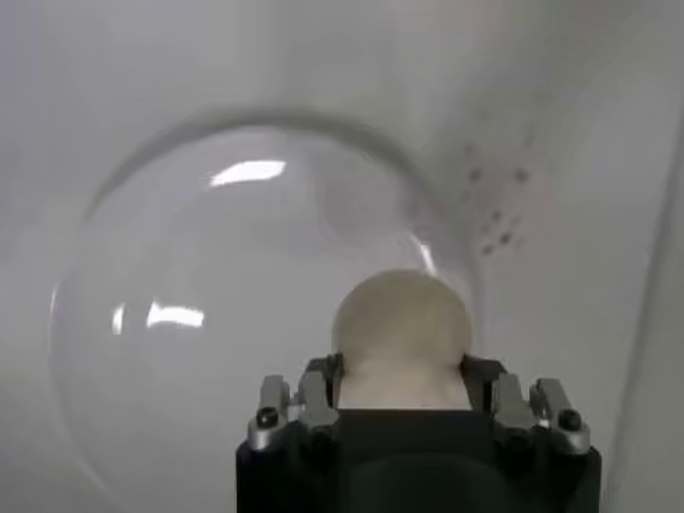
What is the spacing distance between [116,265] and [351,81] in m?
0.21

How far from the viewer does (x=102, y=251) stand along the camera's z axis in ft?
1.05

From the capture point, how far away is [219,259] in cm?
33.8

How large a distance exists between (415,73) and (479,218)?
123 millimetres

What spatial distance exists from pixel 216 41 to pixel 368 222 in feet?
0.56

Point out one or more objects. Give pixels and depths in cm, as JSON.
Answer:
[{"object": "plate", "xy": [153, 349], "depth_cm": 33.8}]

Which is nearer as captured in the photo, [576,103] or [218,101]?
[218,101]

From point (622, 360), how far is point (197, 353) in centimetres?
35.7

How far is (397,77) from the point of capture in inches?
13.68

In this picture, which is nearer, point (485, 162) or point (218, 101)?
point (218, 101)

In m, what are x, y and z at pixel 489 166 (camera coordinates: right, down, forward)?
(0.120, -0.072, 0.359)

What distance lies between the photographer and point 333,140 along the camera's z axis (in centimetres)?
33.0

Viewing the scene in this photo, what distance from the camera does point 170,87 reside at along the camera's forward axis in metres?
0.33

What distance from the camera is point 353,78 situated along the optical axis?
345 millimetres

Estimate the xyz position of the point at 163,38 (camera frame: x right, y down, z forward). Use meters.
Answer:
(-0.124, -0.153, 0.332)

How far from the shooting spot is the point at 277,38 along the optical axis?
338mm

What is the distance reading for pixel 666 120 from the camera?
369 millimetres
